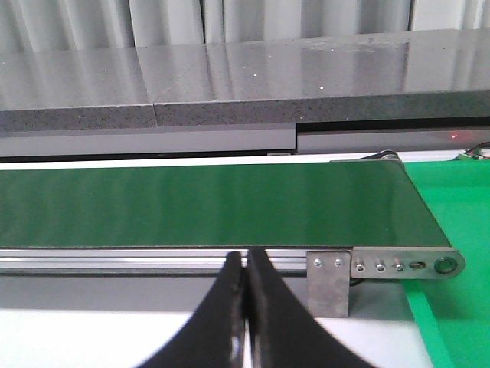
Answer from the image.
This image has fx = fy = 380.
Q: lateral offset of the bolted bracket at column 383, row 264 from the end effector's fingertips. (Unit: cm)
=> 10.2cm to the right
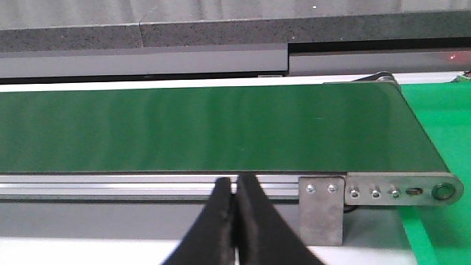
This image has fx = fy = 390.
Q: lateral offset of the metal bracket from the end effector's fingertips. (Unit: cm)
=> 6.6cm to the right
